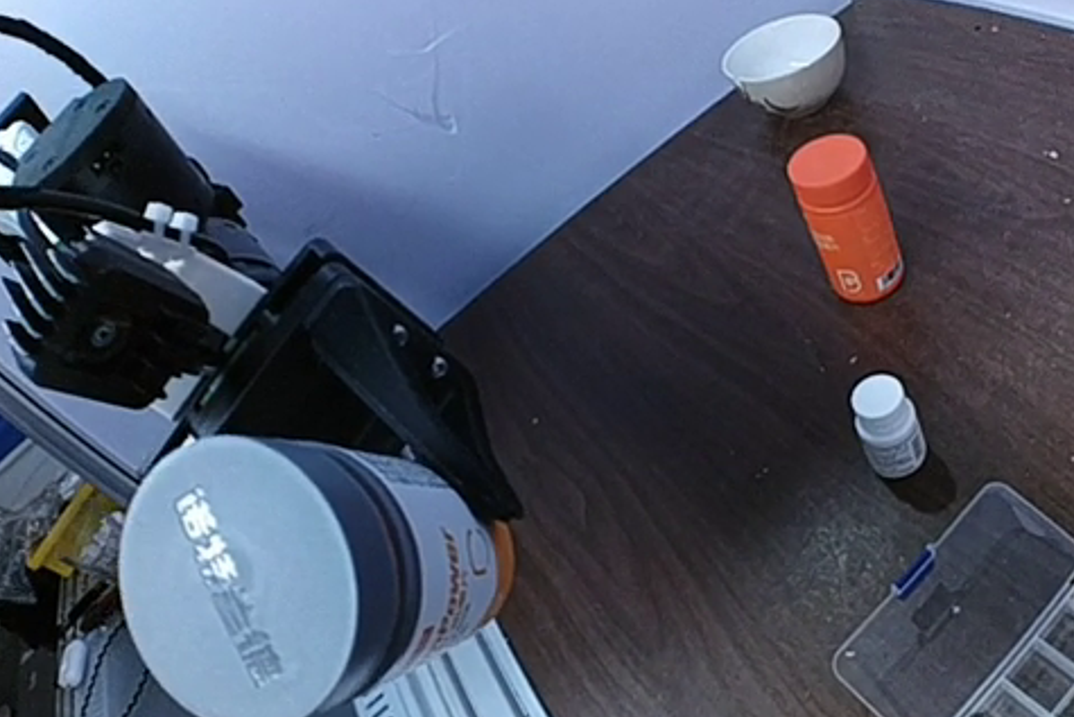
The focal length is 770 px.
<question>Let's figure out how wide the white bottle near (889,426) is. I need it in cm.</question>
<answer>3.3 centimetres.</answer>
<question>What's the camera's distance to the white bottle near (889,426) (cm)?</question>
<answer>38.7 centimetres.</answer>
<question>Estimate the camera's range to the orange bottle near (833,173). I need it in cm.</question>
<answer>44.2 centimetres.</answer>
